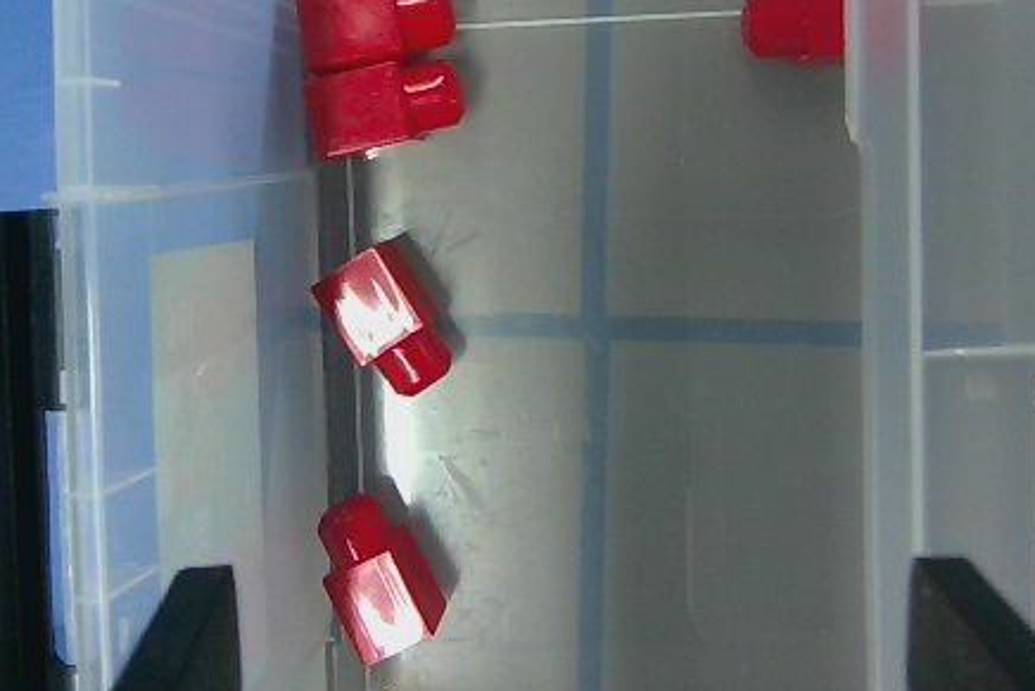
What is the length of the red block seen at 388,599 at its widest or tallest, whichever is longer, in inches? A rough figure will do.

~2 in.

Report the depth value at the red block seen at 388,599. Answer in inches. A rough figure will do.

~16 in.

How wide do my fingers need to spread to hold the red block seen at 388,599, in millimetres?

~38 mm.

